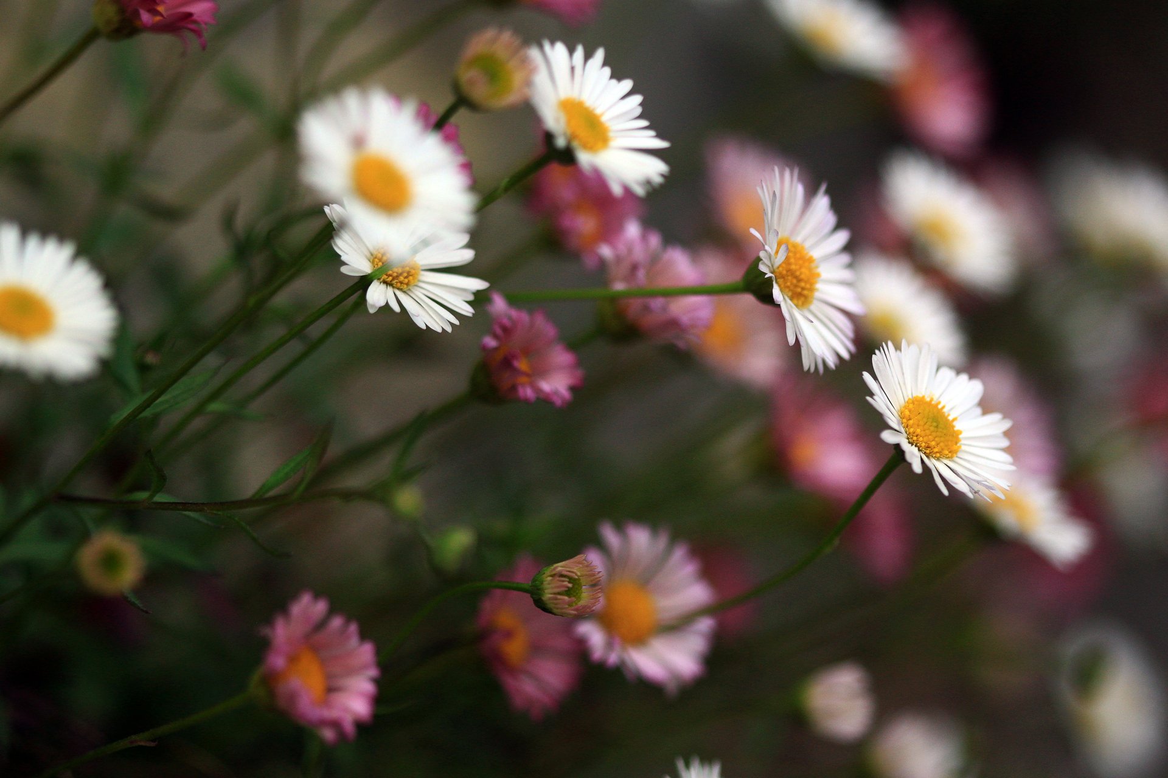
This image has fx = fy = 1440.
[INFO] camera depth of the magenta flower at (528, 647): 16.1 cm
[INFO] the magenta flower at (528, 647) span: 1.6 cm
[INFO] the pink daisy flower at (648, 608) depth from viewpoint: 16.5 cm
[INFO] the pink daisy flower at (648, 608) grip opening: 2.0 cm
[INFO] the white daisy flower at (809, 271) major axis length: 2.1 cm
[INFO] the white daisy flower at (809, 271) depth (from camera): 14.9 cm
